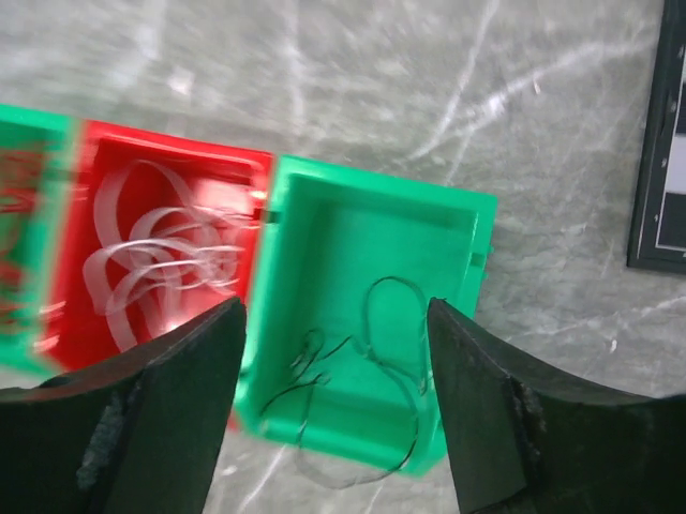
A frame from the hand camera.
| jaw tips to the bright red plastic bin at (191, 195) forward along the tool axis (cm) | 15 |
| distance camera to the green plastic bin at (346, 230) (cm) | 30 |
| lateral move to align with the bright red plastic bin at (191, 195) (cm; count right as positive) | -11 |
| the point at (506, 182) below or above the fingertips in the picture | above |
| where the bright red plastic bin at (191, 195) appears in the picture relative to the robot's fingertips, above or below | above |
